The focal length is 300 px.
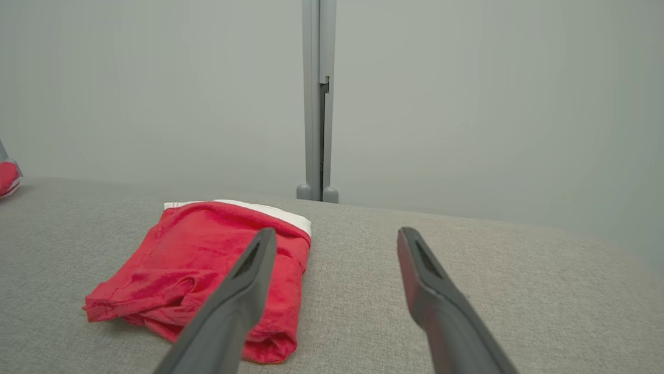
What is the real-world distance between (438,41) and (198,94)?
1.806 ft

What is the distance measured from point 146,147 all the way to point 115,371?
75.4cm

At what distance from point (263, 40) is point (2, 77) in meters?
0.776

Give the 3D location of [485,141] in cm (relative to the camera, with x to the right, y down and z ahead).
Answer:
(33.5, -9.8, 66.3)

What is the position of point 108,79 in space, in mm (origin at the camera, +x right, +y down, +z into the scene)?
(-565, -270, 738)

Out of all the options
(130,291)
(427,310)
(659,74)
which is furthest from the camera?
(659,74)

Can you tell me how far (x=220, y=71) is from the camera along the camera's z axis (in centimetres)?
68.7

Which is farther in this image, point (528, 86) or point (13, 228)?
point (528, 86)

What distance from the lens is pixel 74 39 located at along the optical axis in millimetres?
703

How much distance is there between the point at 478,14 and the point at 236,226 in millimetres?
585

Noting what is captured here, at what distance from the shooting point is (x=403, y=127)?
0.678m

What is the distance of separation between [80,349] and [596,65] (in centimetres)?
84.8

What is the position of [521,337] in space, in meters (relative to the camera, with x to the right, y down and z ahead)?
(0.146, 0.116, 0.232)

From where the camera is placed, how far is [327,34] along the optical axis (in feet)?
2.030

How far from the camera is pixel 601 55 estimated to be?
557 mm

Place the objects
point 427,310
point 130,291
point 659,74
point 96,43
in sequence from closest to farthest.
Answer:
point 427,310
point 130,291
point 659,74
point 96,43

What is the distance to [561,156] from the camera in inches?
25.59

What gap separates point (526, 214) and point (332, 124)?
51.1 cm

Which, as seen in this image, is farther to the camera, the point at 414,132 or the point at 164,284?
the point at 414,132

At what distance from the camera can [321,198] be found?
0.808 m

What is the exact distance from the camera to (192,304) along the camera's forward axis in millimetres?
194

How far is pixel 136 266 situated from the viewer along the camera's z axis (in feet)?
0.792

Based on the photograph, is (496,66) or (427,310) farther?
(496,66)
